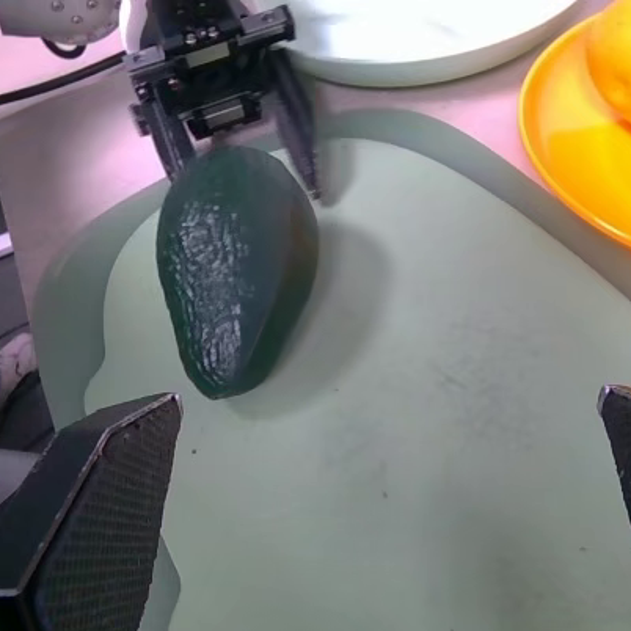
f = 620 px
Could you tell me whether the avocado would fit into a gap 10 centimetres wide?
Yes

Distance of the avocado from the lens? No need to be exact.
21 centimetres

